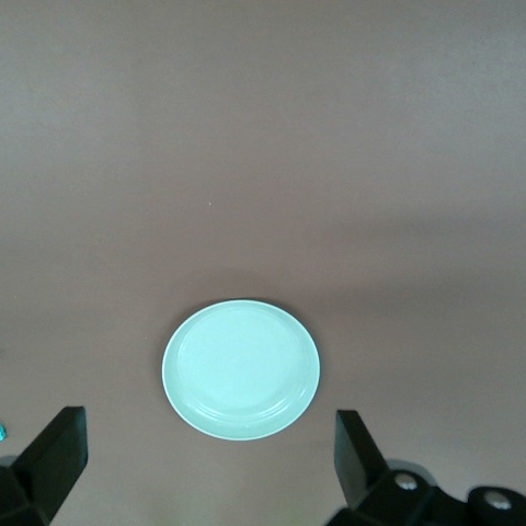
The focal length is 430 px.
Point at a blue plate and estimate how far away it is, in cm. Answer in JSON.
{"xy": [241, 364], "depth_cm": 55.1}
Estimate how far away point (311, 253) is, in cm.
51.7
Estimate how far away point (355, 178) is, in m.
0.493
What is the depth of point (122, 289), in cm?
52.4
